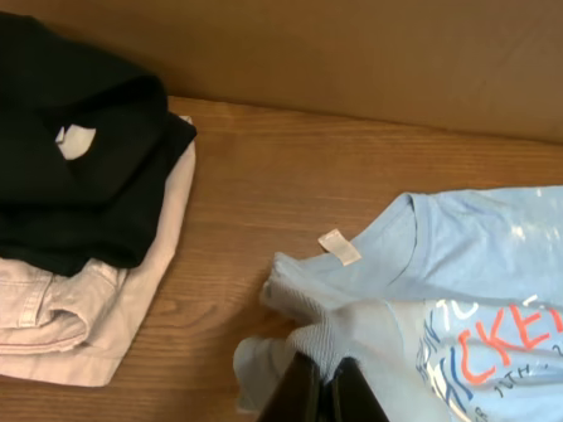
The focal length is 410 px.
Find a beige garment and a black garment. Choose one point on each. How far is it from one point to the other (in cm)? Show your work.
Beige garment: at (24, 323), depth ≈ 30.8 cm
Black garment: at (18, 82), depth ≈ 30.2 cm
Gap in the image plane ≈ 18.1 cm
Depth gap = 30.8 − 30.2 = 0.6 cm
Total distance = √(gap in the image plane² + depth gap²) = √(18.1² + 0.6²) = 18.1 cm
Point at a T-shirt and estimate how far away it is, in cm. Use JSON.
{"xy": [508, 305], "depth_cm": 44.6}
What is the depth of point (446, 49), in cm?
41.1
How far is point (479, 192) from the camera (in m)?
0.514
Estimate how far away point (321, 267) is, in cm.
44.4
